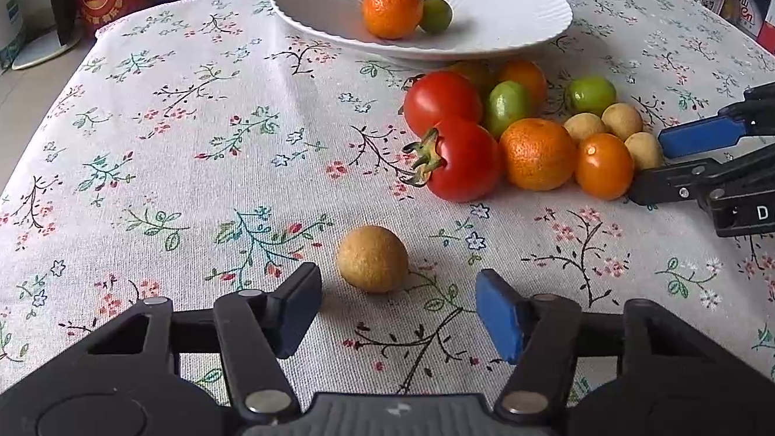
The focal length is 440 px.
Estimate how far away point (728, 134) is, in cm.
17.5
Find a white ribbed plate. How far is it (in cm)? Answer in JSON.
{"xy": [506, 10], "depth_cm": 30.2}
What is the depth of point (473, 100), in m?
0.205
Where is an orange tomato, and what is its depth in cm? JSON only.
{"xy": [604, 174], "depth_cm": 18.1}
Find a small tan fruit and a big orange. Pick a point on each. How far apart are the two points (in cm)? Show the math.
Small tan fruit: at (370, 256), depth ≈ 14.7 cm
Big orange: at (539, 151), depth ≈ 18.4 cm
Gap across the image ≈ 8.1 cm
Depth gap = 18.4 - 14.7 = 3.7 cm
Straight-line distance = √(gap across the image² + depth gap²) = √(8.1² + 3.7²) = 8.9 cm
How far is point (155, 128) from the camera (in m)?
0.220
